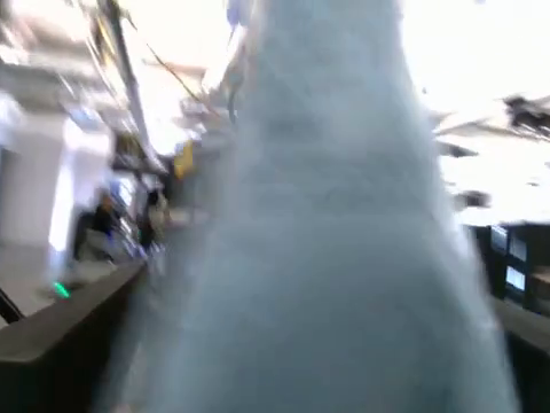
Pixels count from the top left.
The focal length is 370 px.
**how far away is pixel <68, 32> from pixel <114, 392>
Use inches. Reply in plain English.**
Going straight from pixel <114, 392> to pixel <68, 32> covers 163.1 inches.

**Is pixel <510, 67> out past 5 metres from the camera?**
nope

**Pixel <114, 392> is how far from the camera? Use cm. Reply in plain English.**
Seen from the camera, pixel <114, 392> lies at a depth of 7.9 centimetres.

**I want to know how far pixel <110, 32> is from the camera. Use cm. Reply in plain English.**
Pixel <110, 32> has a depth from the camera of 292.3 centimetres.

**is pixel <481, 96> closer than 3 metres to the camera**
nope

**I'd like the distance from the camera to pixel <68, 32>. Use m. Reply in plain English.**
The camera is separated from pixel <68, 32> by 3.332 metres.

